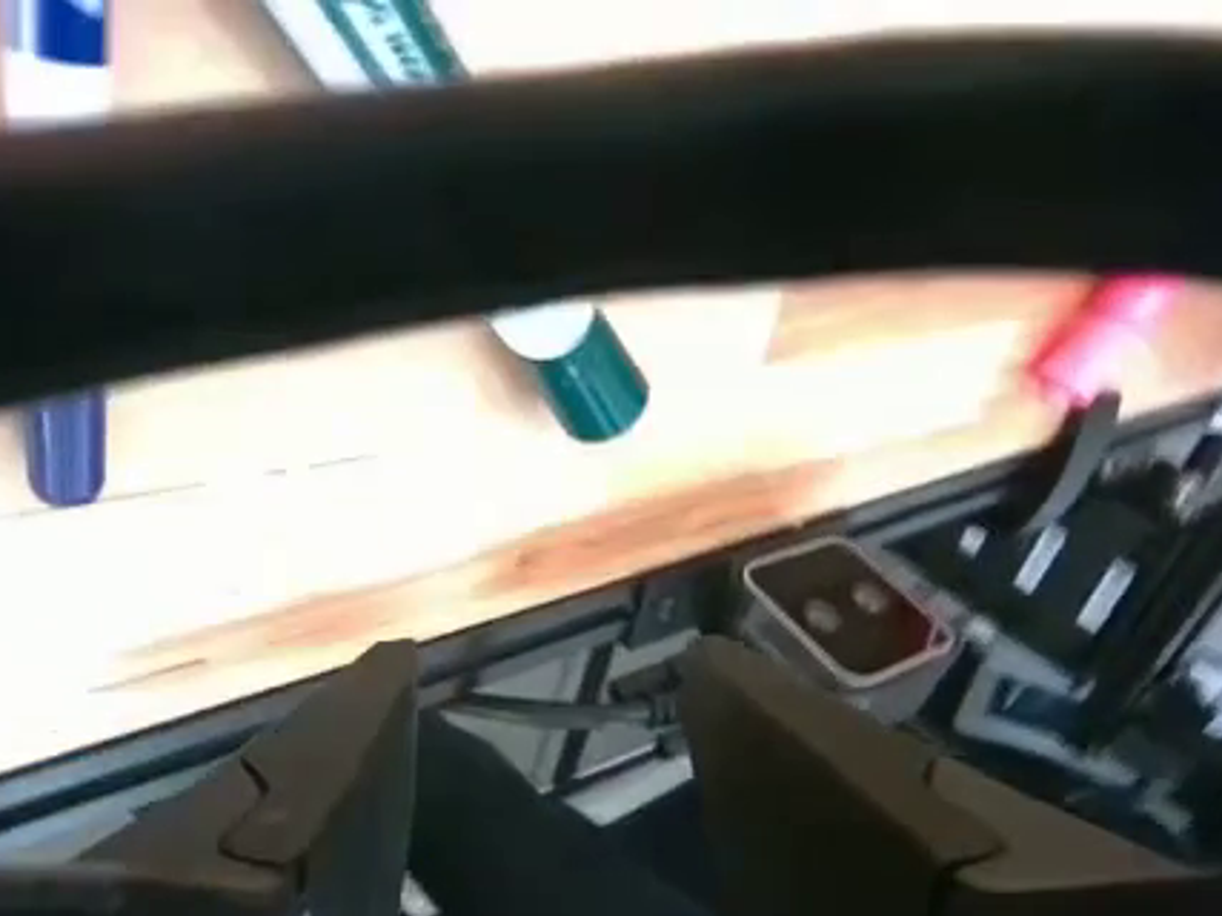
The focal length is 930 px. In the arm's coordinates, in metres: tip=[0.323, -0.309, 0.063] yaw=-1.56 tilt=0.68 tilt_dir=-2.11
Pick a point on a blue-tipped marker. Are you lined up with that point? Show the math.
Blue-tipped marker: at (67, 430)
Going straight down, the gripper lands at: (302, 424)
Offset right in the picture ≈ -0.036 m
Offset up in the picture ≈ 0.015 m
Picture right, in the arm's axes = (cos(yaw), sin(yaw)) = (cos(-1.56), sin(-1.56)) = (0.011, -1.000)
Picture up, in the arm's axes = (-sin(yaw), cos(yaw)) = (1.000, 0.011)
Move = offset right · picture right + offset up · picture up = -0.036 · (0.011, -1.000) + 0.015 · (1.000, 0.011) = (0.015, 0.036) m
Target = tip + move = (0.323, -0.309) + (0.015, 0.036) = (0.338, -0.273) m
Length of the move = √(0.015² + 0.036²) = 0.039 m
Lined up (within 0.02 m)? 0.039 ≥ 0.02, so no
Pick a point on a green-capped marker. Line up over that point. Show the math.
Green-capped marker: at (573, 373)
Going straight down, the gripper lands at: (302, 424)
Offset right in the picture ≈ 0.044 m
Offset up in the picture ≈ 0.004 m
Picture right, in the arm's axes = (cos(yaw), sin(yaw)) = (cos(-1.56), sin(-1.56)) = (0.011, -1.000)
Picture up, in the arm's axes = (-sin(yaw), cos(yaw)) = (1.000, 0.011)
Move = offset right · picture right + offset up · picture up = 0.044 · (0.011, -1.000) + 0.004 · (1.000, 0.011) = (0.004, -0.044) m
Target = tip + move = (0.323, -0.309) + (0.004, -0.044) = (0.327, -0.353) m
Length of the move = √(0.004² + (-0.044)²) = 0.044 m
Lined up before moving (within 0.02 m)? 0.044 ≥ 0.02, so no
